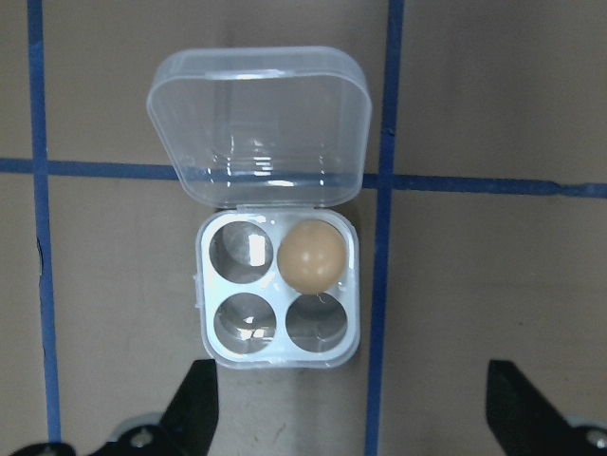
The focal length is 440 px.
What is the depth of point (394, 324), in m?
0.31
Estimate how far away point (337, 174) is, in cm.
29.9
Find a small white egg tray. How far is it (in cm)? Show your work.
Position in the image: (281, 351)
Edge pixels: (196, 288), (358, 287)
Span in the image = sqrt((358 - 196)^2 + (288 - 287)^2) = 162 px
Real span ≈ 10.1 cm
Distance = focal length * real span / span in the image = 440 * 10.1 / 162 = 27.4 cm
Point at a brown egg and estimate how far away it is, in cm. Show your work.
Position in the image: (313, 249)
Edge pixels: (286, 282), (338, 230)
Span in the image = sqrt((338 - 286)^2 + (282 - 230)^2) = 74 px
Real span ≈ 4.4 cm
Distance = focal length * real span / span in the image = 440 * 4.4 / 74 = 26.2 cm
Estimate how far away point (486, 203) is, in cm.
30.2
